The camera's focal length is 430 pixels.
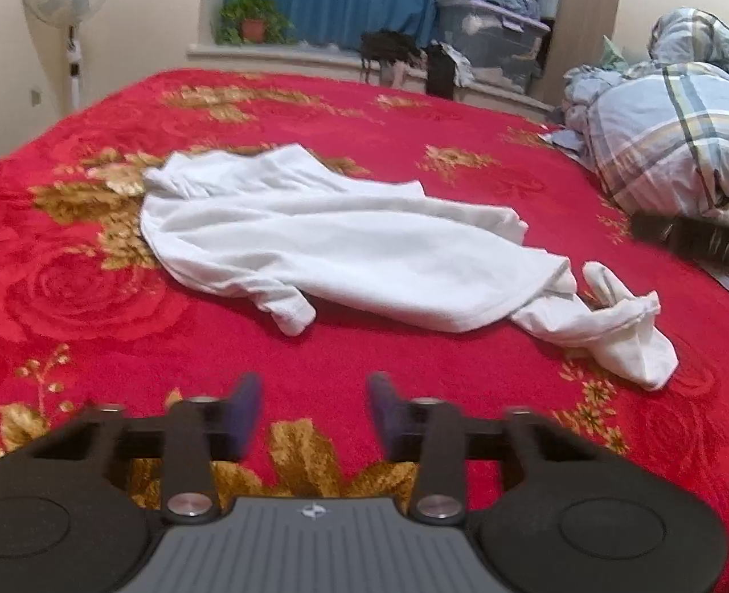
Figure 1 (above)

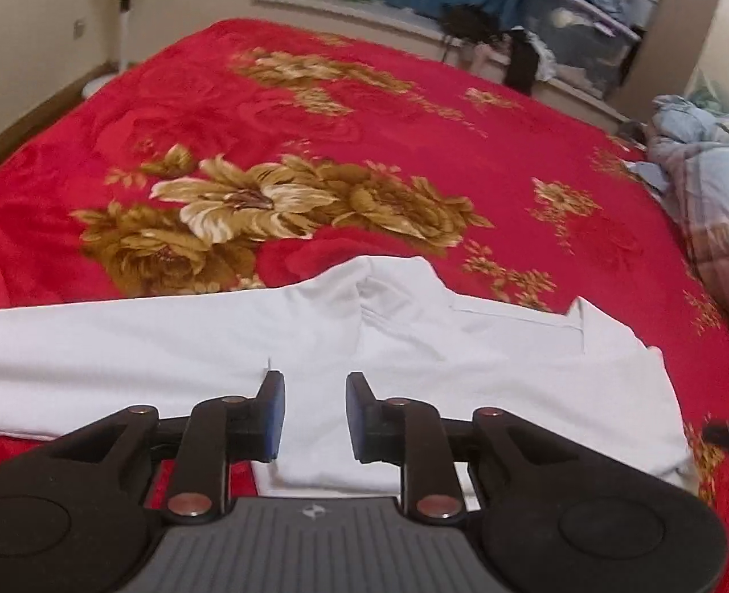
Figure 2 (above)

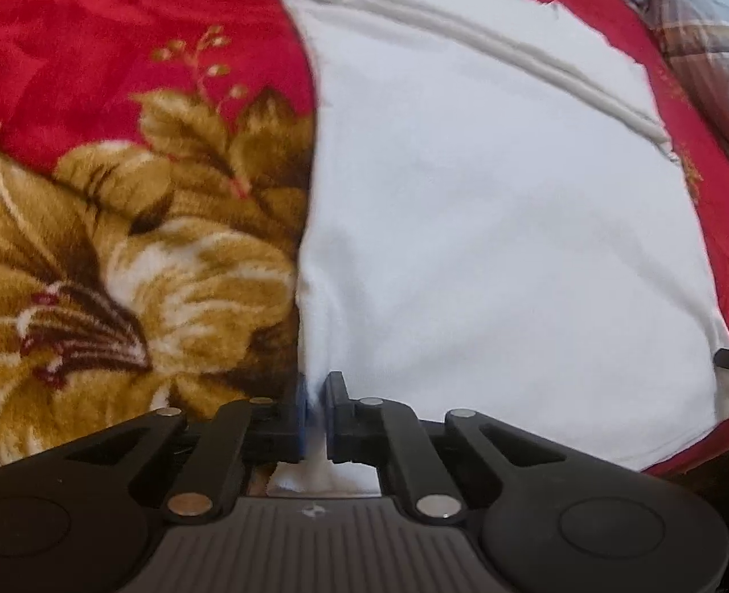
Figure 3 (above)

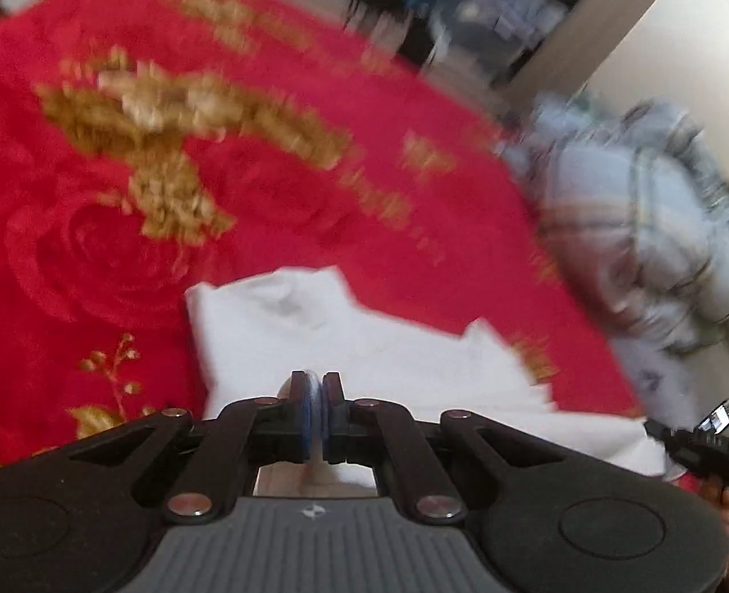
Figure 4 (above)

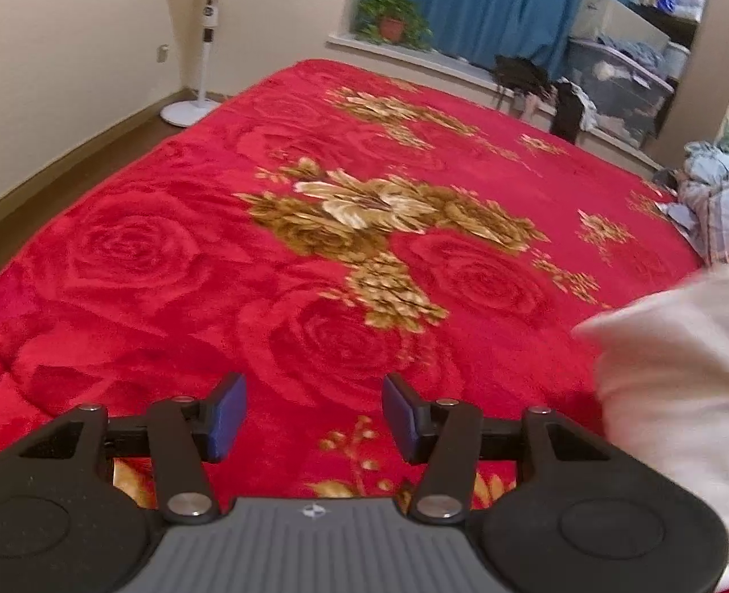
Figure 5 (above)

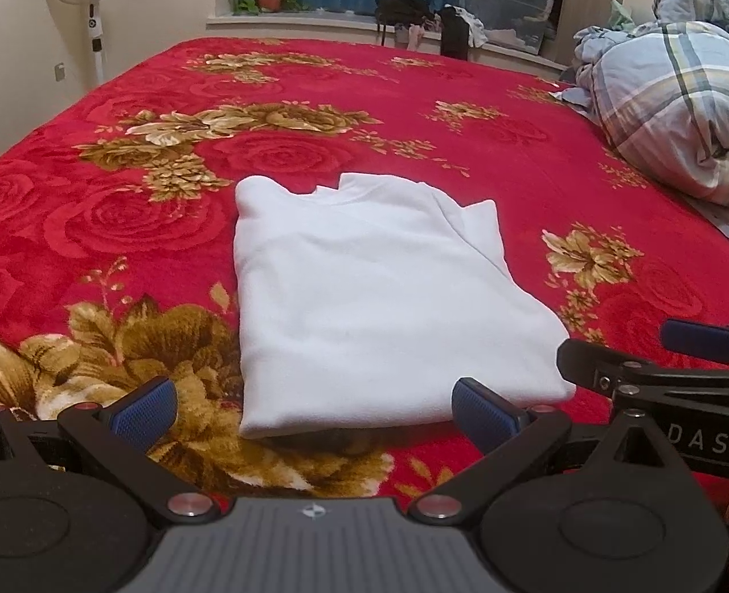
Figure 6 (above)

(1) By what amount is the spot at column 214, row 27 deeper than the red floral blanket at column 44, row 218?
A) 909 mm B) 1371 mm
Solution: B)
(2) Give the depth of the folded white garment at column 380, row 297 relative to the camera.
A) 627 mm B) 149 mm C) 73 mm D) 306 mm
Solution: D)
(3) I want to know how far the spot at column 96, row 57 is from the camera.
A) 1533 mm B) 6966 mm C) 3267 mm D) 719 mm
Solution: A)
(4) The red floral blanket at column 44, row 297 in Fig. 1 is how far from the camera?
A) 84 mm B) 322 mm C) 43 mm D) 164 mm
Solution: B)
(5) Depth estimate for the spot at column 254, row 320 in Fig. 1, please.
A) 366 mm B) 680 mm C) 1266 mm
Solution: A)
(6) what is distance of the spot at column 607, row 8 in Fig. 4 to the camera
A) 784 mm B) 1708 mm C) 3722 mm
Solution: B)
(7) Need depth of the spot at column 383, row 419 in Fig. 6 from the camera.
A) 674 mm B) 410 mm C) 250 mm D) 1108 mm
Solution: C)
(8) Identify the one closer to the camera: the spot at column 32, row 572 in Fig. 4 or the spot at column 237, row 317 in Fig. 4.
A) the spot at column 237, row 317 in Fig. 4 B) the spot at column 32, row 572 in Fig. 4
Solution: B)
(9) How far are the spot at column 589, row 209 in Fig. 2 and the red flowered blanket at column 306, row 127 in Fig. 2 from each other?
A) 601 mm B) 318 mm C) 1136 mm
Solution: A)
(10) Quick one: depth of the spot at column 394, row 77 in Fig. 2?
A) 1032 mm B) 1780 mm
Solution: A)
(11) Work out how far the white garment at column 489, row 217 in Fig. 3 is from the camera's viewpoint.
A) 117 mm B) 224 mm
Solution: B)
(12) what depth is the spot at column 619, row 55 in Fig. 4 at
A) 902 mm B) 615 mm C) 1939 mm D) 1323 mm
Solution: C)
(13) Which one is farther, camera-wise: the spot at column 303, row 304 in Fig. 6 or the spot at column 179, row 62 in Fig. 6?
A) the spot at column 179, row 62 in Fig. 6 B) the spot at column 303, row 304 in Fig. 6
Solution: A)
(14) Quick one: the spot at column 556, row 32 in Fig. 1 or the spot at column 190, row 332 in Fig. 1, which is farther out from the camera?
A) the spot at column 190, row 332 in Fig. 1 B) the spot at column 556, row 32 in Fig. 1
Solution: B)
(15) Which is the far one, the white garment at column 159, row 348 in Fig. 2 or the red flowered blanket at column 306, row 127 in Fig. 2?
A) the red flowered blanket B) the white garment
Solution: A)
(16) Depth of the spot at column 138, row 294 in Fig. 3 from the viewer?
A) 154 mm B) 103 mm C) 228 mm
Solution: A)
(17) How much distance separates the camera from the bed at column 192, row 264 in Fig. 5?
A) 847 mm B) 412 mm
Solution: B)
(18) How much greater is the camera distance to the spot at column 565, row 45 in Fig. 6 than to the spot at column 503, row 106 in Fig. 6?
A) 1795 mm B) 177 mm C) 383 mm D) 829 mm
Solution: D)
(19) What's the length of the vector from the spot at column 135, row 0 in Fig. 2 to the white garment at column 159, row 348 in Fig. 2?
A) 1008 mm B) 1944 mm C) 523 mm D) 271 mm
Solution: B)
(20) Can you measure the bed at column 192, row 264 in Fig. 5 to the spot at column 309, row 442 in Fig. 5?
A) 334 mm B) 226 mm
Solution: B)
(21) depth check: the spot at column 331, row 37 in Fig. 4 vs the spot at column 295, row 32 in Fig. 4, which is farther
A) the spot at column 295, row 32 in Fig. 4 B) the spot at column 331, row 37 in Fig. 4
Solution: B)
